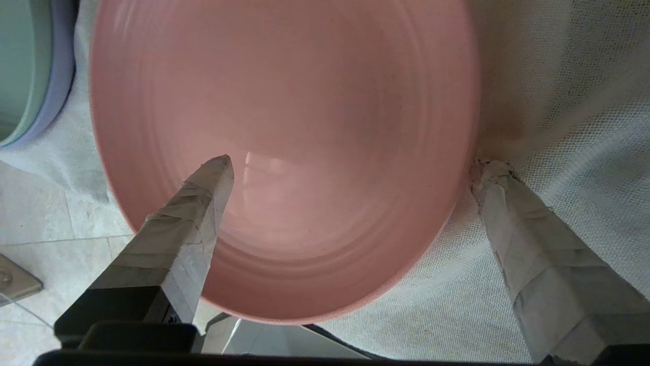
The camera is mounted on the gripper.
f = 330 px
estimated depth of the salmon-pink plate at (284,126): 14.7cm
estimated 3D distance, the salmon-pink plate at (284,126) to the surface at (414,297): 9.5cm
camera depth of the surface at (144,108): 18.4cm
